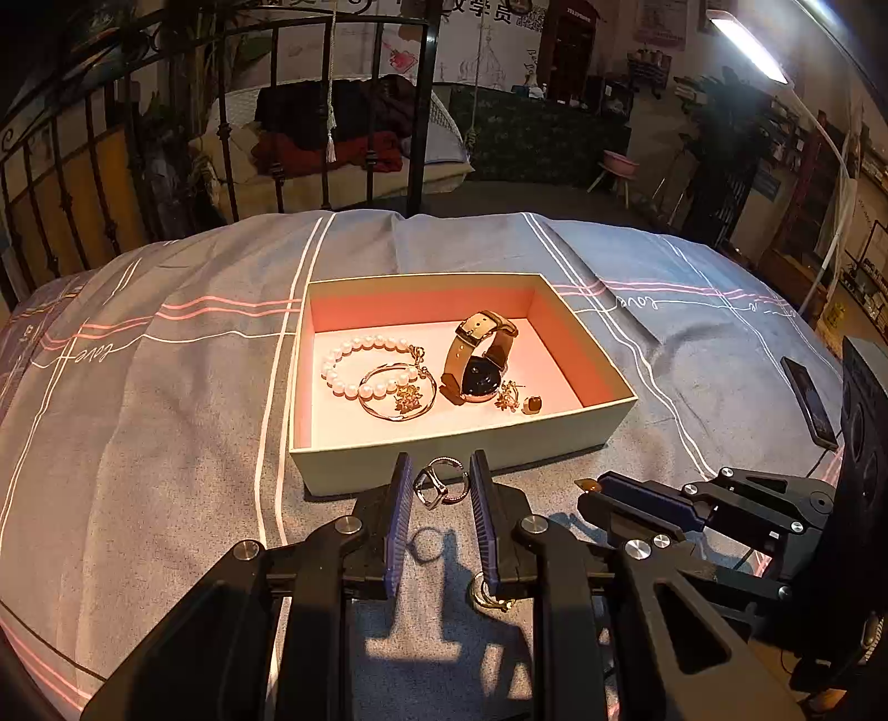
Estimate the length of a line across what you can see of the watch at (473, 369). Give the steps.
Actual size ~ 6.4 cm
Opposite edges: (463, 402), (493, 312)
Size in the image = sqrt((493 - 463)**2 + (402 - 312)**2) = 95 px
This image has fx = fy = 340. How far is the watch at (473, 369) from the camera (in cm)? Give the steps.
Depth = focal length * actual size / size in the image = 340 * 6.4 / 95 = 22.9 cm
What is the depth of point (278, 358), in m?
0.242
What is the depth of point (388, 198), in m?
1.214
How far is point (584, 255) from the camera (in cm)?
41.1
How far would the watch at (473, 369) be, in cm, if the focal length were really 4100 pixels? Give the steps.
Depth = focal length * actual size / size in the image = 4100 * 6.4 / 95 = 276.2 cm
